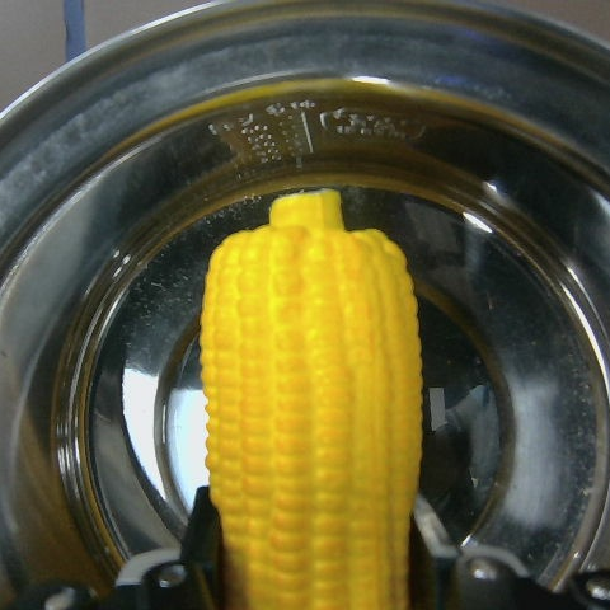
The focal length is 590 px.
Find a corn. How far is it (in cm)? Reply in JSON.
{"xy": [311, 350], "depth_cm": 13.1}
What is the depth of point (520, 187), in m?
0.161
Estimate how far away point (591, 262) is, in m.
0.163
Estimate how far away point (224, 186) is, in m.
0.187
